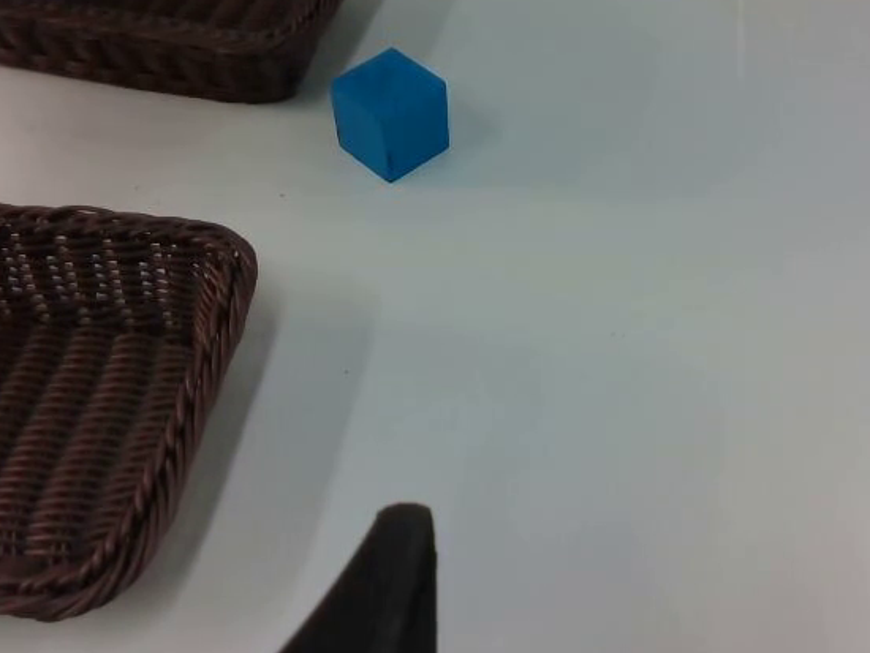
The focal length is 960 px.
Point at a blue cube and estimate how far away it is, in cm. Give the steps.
Pixel: (389, 101)
Edge pixels: (363, 64), (421, 162)
Apparent size = √((421 − 363)² + (162 − 64)²) = 114 px
Physical size ≈ 6.5 cm
Distance = focal length × physical size / apparent size = 960 × 6.5 / 114 = 54.7 cm
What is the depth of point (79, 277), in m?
0.47
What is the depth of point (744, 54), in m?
0.65
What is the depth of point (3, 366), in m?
0.47
